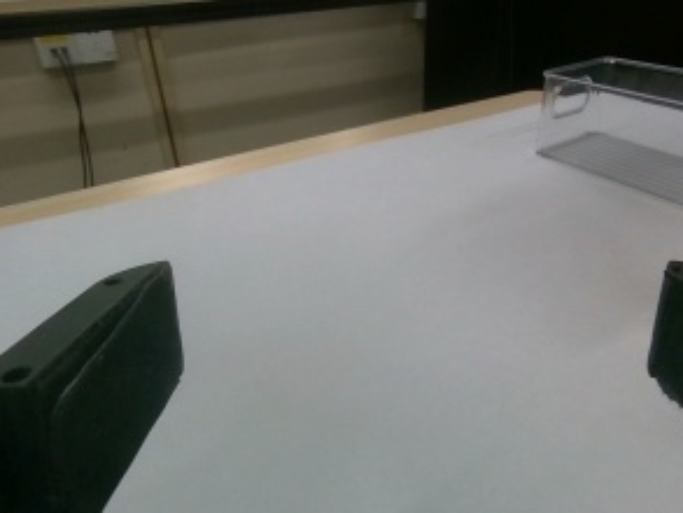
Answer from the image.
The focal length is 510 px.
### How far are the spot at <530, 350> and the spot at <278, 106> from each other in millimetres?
~1499 mm

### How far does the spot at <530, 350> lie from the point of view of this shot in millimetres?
~248 mm

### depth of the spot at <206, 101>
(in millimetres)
~1495 mm

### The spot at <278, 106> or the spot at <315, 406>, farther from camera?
The spot at <278, 106>

